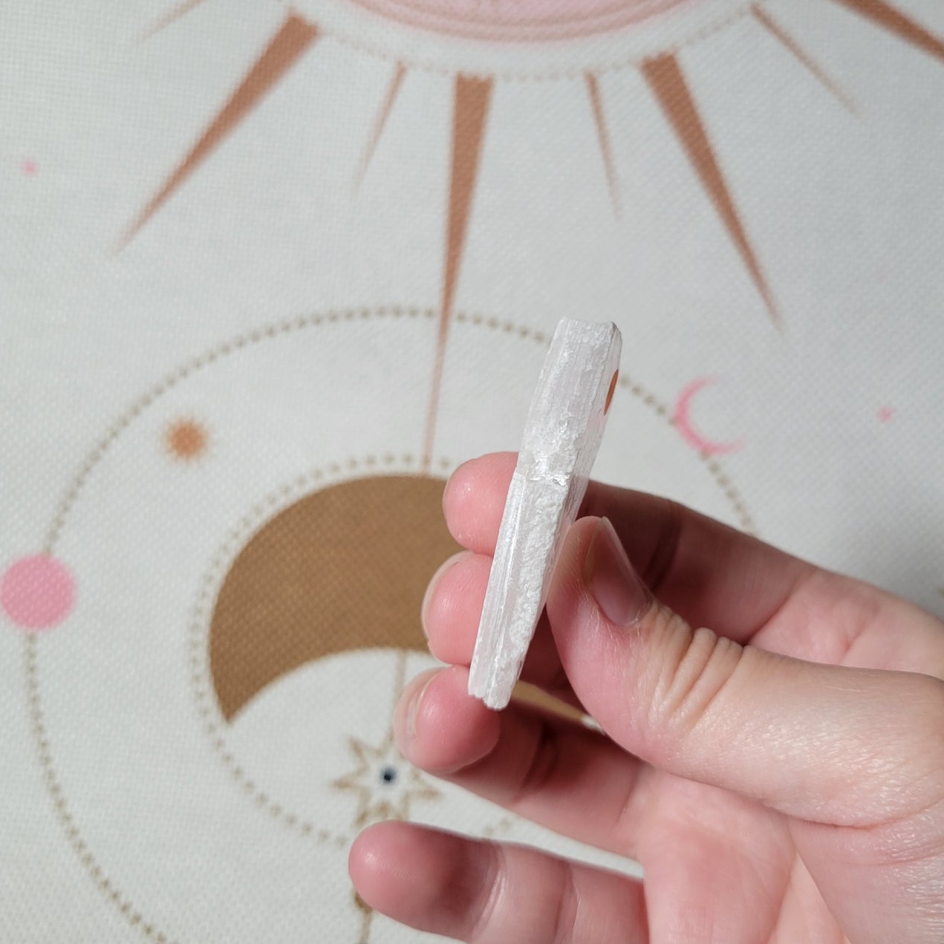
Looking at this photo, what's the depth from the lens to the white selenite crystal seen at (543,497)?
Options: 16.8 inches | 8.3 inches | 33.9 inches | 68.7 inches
8.3 inches
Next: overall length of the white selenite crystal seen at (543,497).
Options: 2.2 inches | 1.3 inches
2.2 inches
